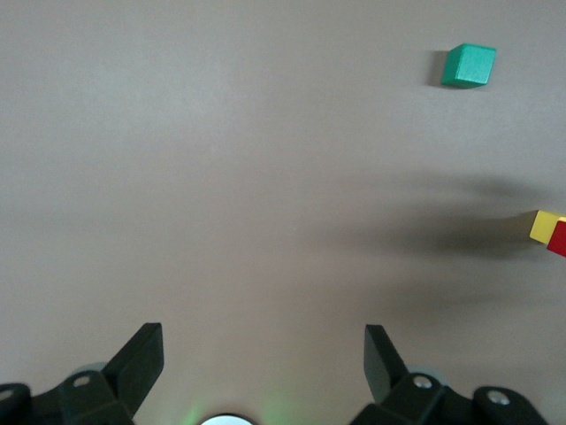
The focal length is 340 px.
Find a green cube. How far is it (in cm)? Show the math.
Location: (469, 65)
Edges: (446, 62), (490, 70)
Size in pixels = √((490 − 446)² + (70 − 62)²) = 45 px
Real size ≈ 6.2 cm
Distance = focal length × real size / size in pixels = 340 × 6.2 / 45 = 46.8 cm
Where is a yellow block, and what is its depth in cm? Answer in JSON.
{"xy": [545, 220], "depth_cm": 56.9}
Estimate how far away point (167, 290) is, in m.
0.627
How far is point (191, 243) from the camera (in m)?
0.605
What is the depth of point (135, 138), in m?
0.564
